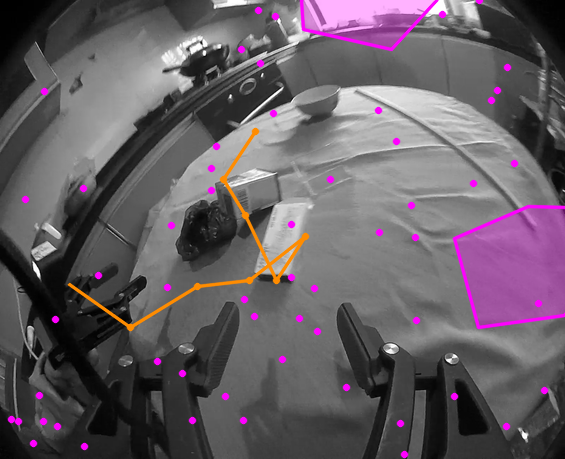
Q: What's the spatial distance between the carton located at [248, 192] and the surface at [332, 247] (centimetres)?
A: About 12.8 centimetres
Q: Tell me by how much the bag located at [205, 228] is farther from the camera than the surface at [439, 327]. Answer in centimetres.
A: About 14.5 centimetres
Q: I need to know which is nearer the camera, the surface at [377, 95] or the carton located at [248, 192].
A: The carton located at [248, 192]
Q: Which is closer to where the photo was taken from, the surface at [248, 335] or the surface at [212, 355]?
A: The surface at [212, 355]
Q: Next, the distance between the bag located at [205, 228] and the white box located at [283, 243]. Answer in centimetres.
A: About 12.1 centimetres
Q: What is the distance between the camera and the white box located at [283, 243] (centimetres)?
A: About 25.2 centimetres
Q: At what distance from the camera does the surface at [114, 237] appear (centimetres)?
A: About 42.9 centimetres
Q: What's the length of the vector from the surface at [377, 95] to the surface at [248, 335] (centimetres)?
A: About 58.8 centimetres
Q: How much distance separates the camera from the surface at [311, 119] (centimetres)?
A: About 44.2 centimetres
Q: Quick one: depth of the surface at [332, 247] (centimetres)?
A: About 24.3 centimetres
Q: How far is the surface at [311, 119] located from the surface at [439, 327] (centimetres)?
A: About 47.9 centimetres
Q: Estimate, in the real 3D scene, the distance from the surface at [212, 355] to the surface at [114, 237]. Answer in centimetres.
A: About 54.6 centimetres
